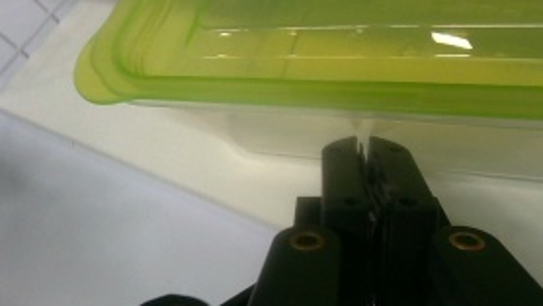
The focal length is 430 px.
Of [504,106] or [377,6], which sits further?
[377,6]

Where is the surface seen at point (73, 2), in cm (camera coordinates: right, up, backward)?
(-10.5, 8.1, -24.0)

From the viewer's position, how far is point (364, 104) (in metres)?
0.078

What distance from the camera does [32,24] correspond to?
0.266 metres

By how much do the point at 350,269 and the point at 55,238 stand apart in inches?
5.62

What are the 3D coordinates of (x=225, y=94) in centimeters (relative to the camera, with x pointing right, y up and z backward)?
(-0.9, 1.2, -9.0)

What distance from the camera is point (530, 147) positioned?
9.6cm

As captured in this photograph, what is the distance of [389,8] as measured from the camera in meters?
0.166

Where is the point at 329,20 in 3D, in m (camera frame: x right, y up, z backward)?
(0.024, 0.055, -0.174)

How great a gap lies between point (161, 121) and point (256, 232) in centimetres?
6.0

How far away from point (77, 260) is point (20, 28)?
170 millimetres

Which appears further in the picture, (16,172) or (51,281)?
(16,172)

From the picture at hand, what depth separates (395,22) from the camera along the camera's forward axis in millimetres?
163

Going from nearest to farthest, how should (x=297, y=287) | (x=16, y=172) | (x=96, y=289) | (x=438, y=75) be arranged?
1. (x=297, y=287)
2. (x=438, y=75)
3. (x=96, y=289)
4. (x=16, y=172)

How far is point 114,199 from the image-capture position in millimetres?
178

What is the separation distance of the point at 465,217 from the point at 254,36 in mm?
116

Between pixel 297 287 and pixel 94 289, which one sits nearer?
pixel 297 287

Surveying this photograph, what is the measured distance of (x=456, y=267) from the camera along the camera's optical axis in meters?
0.062

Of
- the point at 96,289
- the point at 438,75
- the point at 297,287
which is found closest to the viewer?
the point at 297,287

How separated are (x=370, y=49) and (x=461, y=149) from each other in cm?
7.7

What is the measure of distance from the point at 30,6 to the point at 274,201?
0.234 meters

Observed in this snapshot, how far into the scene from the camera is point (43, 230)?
0.184 metres

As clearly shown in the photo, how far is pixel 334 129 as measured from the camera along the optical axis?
11.2 cm
